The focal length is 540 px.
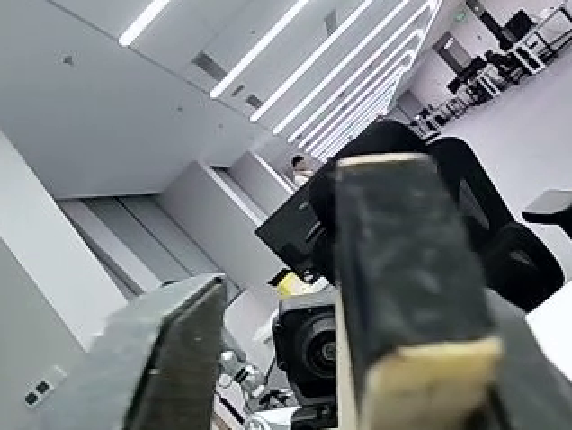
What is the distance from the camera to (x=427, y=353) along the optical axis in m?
0.060

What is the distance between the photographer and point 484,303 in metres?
0.064

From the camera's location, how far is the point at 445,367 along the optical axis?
61 mm

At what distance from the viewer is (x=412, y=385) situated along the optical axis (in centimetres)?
6.2

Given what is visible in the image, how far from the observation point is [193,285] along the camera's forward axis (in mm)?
91
